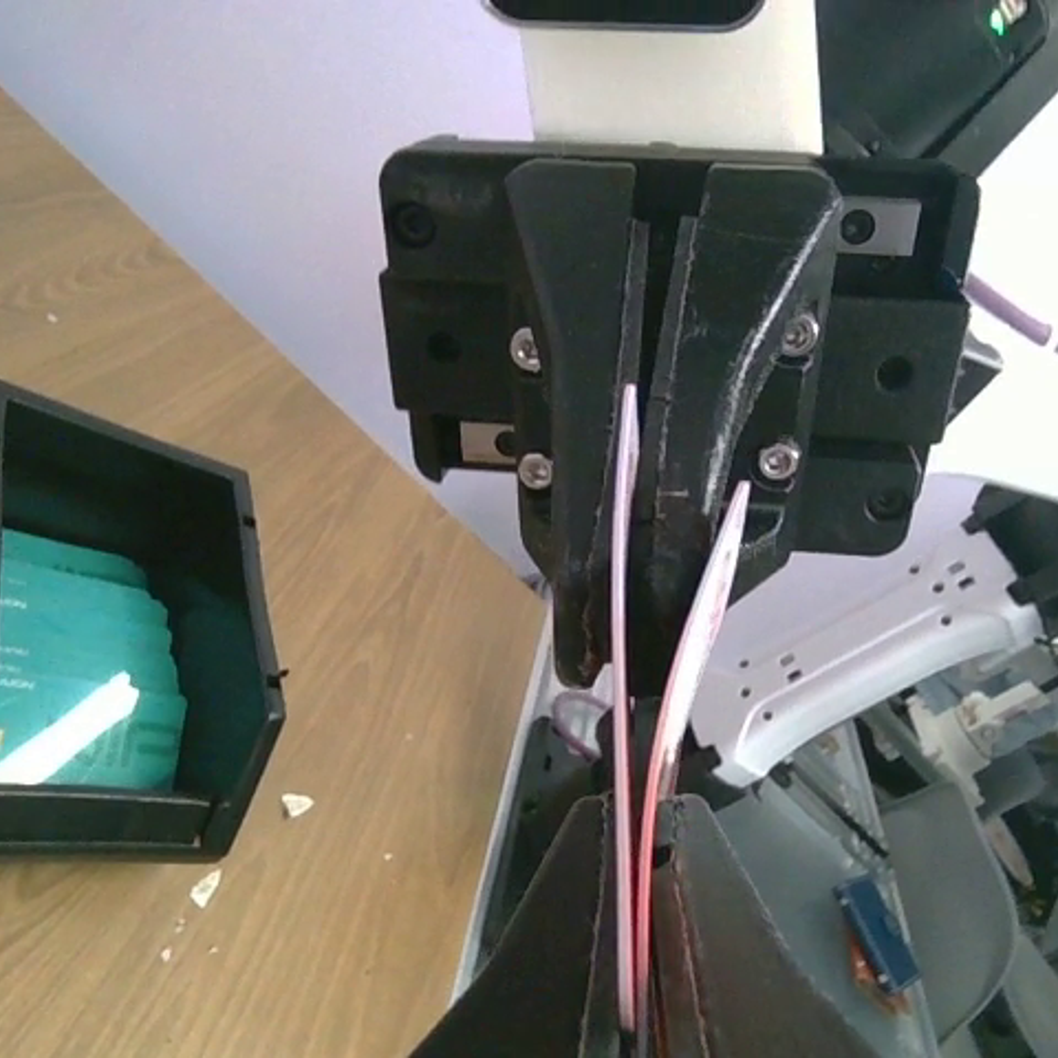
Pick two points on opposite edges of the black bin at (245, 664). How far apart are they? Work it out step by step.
Physical size ≈ 18.2 cm
Edges: (109, 422), (109, 851)
Size in the image = 851 − 422 = 429 px
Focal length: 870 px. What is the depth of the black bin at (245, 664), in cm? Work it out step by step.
Depth = focal length × physical size / size in the image = 870 × 18.2 / 429 = 36.9 cm
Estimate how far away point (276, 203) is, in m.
0.659
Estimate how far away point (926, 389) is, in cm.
15.2
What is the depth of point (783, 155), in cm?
13.8
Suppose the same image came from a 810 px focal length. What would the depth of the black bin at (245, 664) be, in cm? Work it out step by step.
Depth = focal length × physical size / size in the image = 810 × 18.2 / 429 = 34.4 cm
